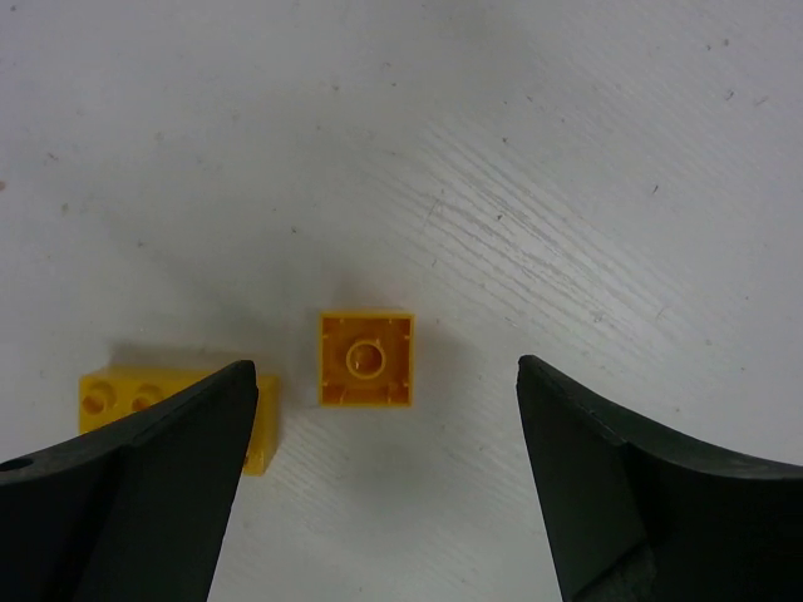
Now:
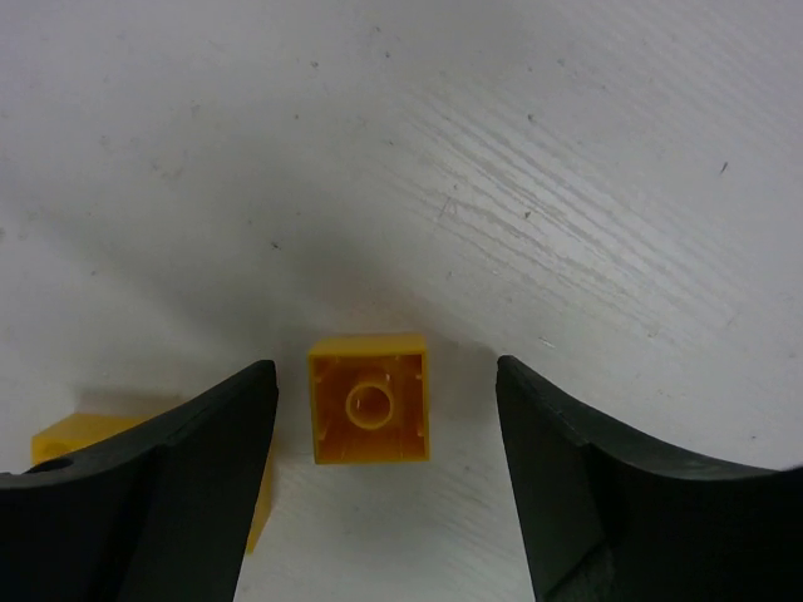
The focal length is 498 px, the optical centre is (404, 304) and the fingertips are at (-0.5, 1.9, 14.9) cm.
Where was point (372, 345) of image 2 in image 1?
[370, 311]
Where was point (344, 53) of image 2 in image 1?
[359, 80]
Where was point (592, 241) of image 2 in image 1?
[551, 241]
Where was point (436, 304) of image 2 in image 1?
[422, 285]
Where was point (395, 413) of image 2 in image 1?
[386, 367]
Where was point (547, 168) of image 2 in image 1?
[516, 181]
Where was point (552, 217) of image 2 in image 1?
[519, 220]
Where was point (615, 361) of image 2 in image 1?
[566, 341]
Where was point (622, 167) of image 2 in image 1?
[576, 183]
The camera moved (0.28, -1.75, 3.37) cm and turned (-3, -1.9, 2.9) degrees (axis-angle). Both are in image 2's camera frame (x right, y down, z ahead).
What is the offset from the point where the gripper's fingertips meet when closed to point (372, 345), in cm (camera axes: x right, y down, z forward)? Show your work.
Same point in image 1: (370, 311)
Lens distortion: small
Corrected for the turn = (370, 311) rotated by (3, 1.9, -2.9) degrees = (386, 286)
Shift in y = 286 - 345 = -59 px
Pixels from centre = 286 - 304 = -18 px
Depth = (focal length * move down - pixels from centre * move ahead) / shift = (498 * (-1.75) - (-18) * 3.37) / (-59) = (-871.5 - (-60.66)) / (-59) = -810.84 / (-59) = 13.7 cm
Right of the camera = (x - centre x) * depth / focal length = (372 - 404) * 13.7 / 498 = -0.9 cm
Down from the camera = (y - centre y) * depth / focal length = (345 - 304) * 13.7 / 498 = 1.1 cm
Offset = (right, down, depth) - fingertips = (-0.9, 1.1, 13.7) - (-0.5, 1.9, 14.9) = (-0.4, -0.8, -1.2) cm
Would the fingertips close on that exact spot? maybe
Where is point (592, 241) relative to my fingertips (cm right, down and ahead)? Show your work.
Same point in image 1: (551, 241)
Lens distortion: small
Corrected for the turn = (551, 241) rotated by (3, 1.9, -2.9) degrees = (566, 206)
Shift in y = 206 - 241 = -35 px
Pixels from centre = 206 - 304 = -98 px
Depth = (focal length * move down - pixels from centre * move ahead) / shift = (498 * (-1.75) - (-98) * 3.37) / (-35) = (-871.5 - (-330.26)) / (-35) = -541.24 / (-35) = 15.5 cm
Right of the camera = (x - centre x) * depth / focal length = (592 - 404) * 15.5 / 498 = 5.9 cm
Down from the camera = (y - centre y) * depth / focal length = (241 - 304) * 15.5 / 498 = -2.0 cm
Offset = (right, down, depth) - fingertips = (5.9, -2.0, 15.5) - (-0.5, 1.9, 14.9) = (6.4, -3.9, 0.6) cm
Would the fingertips close on that exact spot? no
